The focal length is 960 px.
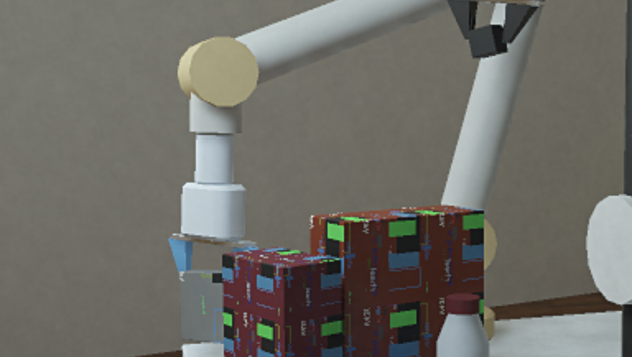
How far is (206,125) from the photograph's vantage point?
1.11 meters

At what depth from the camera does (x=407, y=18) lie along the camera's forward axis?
1.18 metres

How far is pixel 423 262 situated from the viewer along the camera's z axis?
0.89m

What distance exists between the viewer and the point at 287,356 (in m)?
0.80

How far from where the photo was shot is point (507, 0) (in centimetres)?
103.1

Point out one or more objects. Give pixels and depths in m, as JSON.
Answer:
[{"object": "block", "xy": [486, 41], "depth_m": 1.046}, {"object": "box", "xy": [282, 354], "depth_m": 0.800}]

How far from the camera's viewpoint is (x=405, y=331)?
34.76 inches

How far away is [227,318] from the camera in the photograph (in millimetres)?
868

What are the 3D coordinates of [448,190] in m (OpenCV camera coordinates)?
(0.171, 0.015, 1.226)

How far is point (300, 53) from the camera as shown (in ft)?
3.73
